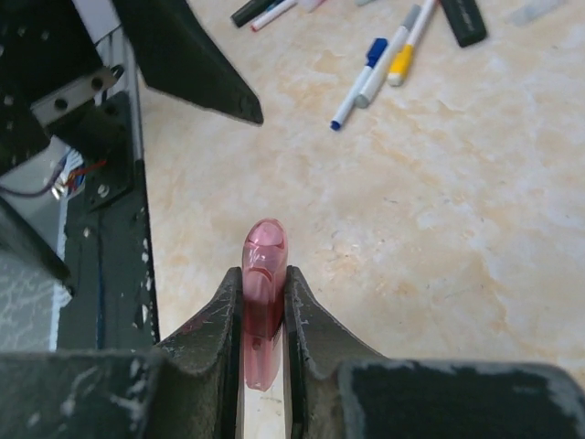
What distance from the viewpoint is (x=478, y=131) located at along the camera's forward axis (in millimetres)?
312

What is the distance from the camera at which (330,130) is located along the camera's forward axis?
0.37 meters

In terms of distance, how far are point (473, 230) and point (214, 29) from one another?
0.45m

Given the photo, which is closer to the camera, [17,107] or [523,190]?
[17,107]

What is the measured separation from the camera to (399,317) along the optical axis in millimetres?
270

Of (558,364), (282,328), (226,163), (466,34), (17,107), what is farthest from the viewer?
(226,163)

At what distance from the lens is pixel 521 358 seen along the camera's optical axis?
232 millimetres

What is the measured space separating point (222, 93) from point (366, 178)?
0.647ft

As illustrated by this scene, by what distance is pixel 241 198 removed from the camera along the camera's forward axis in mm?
381

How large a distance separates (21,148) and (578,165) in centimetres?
32.4

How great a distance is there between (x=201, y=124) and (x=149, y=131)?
0.288ft

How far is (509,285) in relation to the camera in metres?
0.25

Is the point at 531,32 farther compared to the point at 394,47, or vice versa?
the point at 394,47

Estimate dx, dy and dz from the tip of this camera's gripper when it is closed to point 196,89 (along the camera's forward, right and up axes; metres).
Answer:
(0.019, -0.031, 0.077)

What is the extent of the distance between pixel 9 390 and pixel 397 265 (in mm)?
276

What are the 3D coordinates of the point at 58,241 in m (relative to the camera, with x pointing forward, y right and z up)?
(0.463, -0.282, -0.027)

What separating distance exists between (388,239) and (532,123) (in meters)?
0.14

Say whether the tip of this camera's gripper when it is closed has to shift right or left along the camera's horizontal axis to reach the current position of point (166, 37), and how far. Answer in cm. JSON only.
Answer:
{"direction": "left", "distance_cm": 4.1}

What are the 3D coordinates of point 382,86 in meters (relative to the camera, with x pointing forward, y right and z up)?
(0.374, 0.084, 0.125)

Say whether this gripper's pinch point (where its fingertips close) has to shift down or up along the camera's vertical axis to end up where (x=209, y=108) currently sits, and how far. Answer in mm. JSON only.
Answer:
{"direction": "up", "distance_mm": 70}

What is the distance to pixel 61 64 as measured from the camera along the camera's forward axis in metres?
0.18

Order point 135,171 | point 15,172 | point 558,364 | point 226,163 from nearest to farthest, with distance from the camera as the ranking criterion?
point 558,364 → point 226,163 → point 135,171 → point 15,172

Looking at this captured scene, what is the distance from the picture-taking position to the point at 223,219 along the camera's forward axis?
0.38 meters

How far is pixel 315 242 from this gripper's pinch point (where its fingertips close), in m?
0.18

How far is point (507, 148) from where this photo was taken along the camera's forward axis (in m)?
0.29

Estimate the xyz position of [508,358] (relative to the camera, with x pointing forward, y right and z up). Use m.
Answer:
(0.235, 0.127, -0.082)

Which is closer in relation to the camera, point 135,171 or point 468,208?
point 468,208
